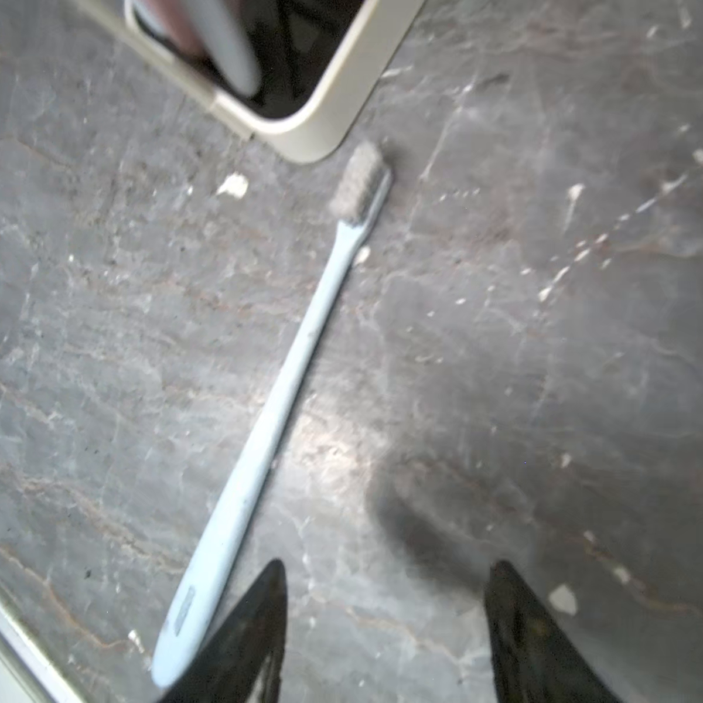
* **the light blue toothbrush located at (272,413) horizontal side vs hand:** left
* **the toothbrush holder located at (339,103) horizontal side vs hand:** left
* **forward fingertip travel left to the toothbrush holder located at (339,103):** 0.072m
